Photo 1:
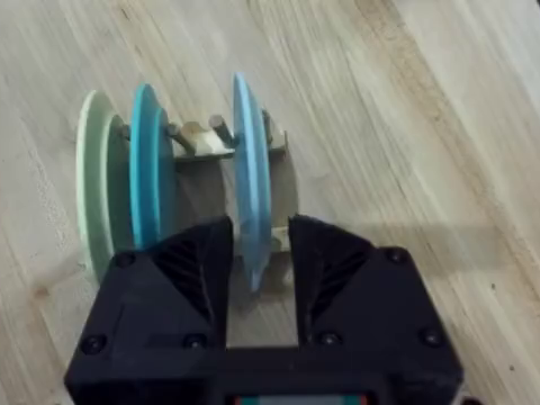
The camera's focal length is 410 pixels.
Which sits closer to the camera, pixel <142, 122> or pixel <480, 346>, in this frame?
Pixel <142, 122>, by the look of it.
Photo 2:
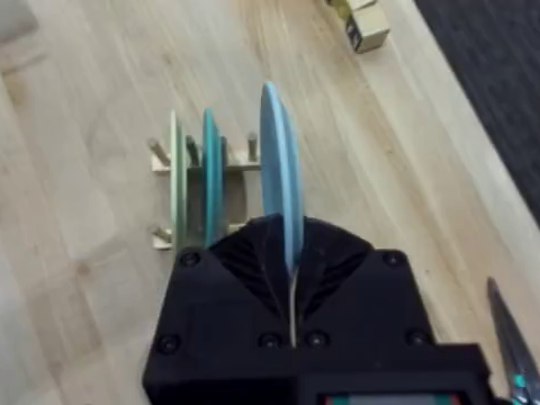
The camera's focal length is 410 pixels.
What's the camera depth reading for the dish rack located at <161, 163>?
Approximately 36.4cm.
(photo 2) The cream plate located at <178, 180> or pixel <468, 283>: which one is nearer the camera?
Going with the cream plate located at <178, 180>.
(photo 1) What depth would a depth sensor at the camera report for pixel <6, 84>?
Maybe 29.3cm.
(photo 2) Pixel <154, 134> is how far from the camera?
I'd estimate 38.9cm.
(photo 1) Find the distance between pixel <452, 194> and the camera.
Its depth is about 28.4cm.
